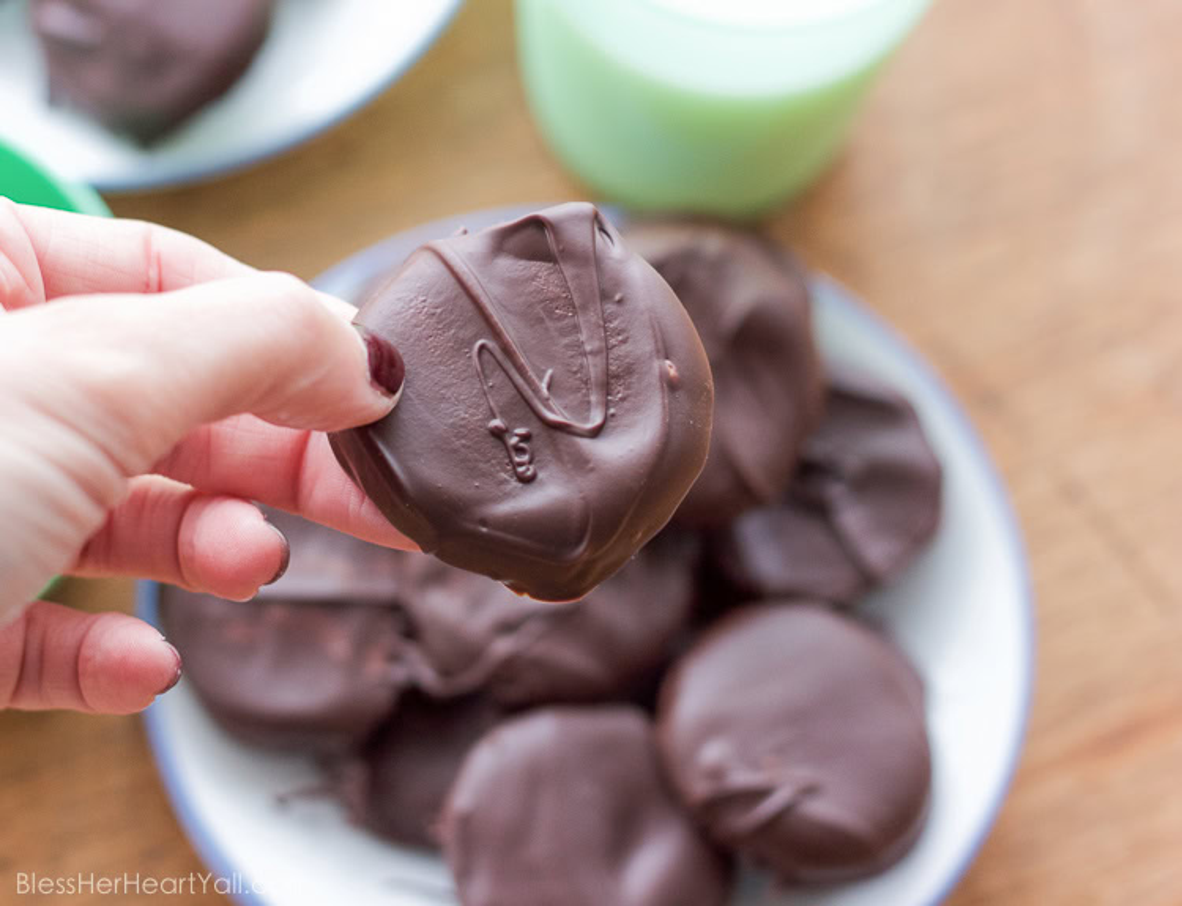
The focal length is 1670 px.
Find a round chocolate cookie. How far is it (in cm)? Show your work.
Location: (533, 402)
Opposite edges: (524, 591), (546, 210)
Span in pixels = √((546 - 524)² + (591 - 210)²) = 382 px
Actual span ≈ 5.7 cm
Depth = focal length × actual span / span in pixels = 1670 × 5.7 / 382 = 24.9 cm
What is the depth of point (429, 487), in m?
0.244
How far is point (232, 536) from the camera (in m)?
0.279
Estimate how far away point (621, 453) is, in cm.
24.5
